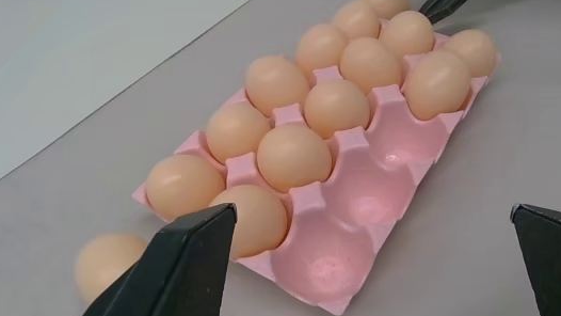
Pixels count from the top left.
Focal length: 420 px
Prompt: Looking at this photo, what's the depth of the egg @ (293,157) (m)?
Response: 0.220 meters.

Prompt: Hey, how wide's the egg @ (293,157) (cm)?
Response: 3.8 centimeters.

